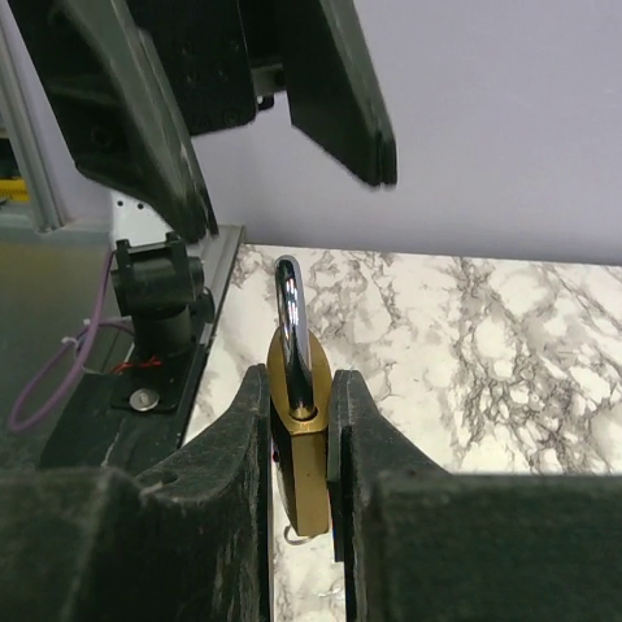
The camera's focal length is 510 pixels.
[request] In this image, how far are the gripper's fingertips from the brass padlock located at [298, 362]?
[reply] 25 millimetres.
